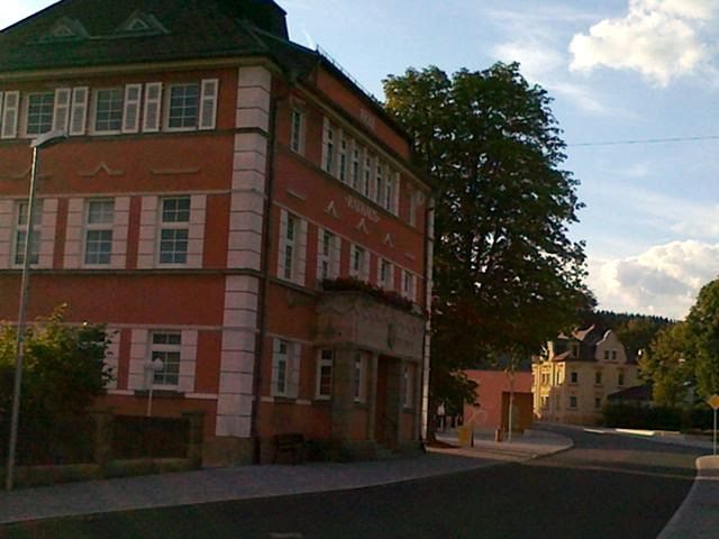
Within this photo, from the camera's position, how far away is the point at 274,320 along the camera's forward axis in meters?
29.6

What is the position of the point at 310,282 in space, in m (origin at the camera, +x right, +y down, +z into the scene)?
(-1.37, 0.36, 32.25)

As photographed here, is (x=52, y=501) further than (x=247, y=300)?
No

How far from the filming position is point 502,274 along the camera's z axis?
156 feet

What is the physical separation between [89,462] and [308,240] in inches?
497

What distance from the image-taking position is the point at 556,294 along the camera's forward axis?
47.6 m

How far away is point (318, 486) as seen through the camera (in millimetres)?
23344

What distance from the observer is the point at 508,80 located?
48625 millimetres

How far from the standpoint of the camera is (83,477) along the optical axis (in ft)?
66.5

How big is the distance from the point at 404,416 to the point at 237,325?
44.6 ft

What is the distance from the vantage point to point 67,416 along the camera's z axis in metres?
20.6

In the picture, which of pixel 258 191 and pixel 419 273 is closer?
pixel 258 191

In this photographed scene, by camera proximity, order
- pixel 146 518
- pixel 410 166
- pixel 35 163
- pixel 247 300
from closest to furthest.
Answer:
pixel 146 518
pixel 35 163
pixel 247 300
pixel 410 166

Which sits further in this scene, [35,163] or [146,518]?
[35,163]

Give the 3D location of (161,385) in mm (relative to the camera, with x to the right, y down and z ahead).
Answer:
(-4875, 2859, 28250)

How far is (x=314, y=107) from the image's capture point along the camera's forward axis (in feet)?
105

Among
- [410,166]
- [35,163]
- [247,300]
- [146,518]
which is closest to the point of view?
[146,518]

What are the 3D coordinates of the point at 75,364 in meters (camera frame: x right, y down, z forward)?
(-5.32, 1.78, 21.56)

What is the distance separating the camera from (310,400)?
105 ft

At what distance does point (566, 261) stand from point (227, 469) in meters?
26.6

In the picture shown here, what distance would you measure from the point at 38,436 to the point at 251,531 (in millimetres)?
6154

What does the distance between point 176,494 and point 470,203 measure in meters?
29.8

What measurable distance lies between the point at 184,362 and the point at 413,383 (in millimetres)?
14686
